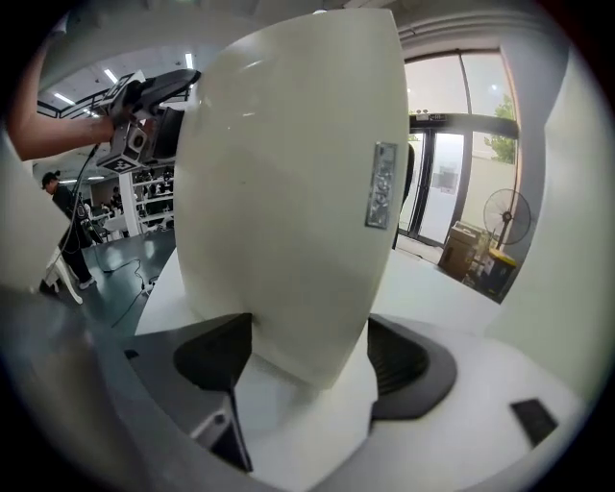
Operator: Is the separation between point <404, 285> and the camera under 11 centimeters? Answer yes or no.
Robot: no
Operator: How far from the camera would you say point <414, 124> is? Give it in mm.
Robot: 2069 millimeters
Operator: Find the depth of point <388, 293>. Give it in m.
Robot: 0.227 meters
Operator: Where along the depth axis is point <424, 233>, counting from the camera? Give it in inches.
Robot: 101.6 inches
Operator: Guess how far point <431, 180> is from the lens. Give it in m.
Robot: 2.206 meters
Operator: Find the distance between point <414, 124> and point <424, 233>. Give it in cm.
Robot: 233.2 centimeters
